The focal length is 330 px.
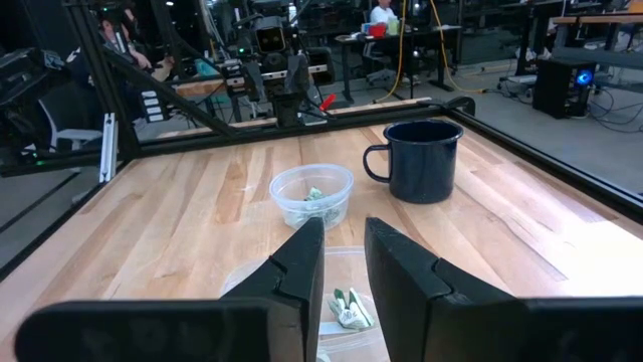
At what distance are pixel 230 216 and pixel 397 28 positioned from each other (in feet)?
11.484

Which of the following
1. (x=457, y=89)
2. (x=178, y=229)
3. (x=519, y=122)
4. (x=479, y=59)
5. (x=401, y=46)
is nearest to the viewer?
(x=178, y=229)

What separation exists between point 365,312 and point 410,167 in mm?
207

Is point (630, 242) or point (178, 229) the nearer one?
point (630, 242)

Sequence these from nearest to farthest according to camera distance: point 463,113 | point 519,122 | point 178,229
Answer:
1. point 178,229
2. point 463,113
3. point 519,122

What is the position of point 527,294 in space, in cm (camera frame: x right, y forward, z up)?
(18.4, 28.7, -10.0)

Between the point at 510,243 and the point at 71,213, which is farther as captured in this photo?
the point at 71,213

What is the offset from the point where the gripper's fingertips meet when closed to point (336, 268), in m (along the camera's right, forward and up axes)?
(0.006, 0.234, -0.073)

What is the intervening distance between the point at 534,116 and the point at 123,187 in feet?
11.123

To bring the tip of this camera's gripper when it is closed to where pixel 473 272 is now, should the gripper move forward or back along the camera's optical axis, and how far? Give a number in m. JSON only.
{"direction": "forward", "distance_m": 0.208}

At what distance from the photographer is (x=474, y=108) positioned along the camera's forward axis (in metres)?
0.773

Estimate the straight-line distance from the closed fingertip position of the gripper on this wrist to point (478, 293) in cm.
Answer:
5.2

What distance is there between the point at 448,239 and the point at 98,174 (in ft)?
2.171

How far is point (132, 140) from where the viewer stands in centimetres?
72.2

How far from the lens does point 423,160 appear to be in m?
0.407

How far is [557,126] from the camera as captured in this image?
8.854 feet

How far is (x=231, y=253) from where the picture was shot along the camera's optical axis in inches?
15.20

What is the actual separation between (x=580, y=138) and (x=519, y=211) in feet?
8.847

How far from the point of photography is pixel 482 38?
4.198 metres

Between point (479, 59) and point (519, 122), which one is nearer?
point (519, 122)

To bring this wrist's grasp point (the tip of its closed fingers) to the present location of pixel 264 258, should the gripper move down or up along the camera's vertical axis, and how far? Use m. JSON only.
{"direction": "down", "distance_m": 0.070}

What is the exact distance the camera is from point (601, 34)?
116.03 inches

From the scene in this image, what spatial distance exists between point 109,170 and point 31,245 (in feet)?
0.791

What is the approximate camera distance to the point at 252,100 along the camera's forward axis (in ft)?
1.787

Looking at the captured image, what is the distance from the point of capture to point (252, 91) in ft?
1.766

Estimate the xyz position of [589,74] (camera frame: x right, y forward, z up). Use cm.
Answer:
(224.9, 270.1, 88.7)

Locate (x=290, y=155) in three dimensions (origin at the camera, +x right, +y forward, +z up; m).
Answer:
(-0.058, 0.656, 0.052)
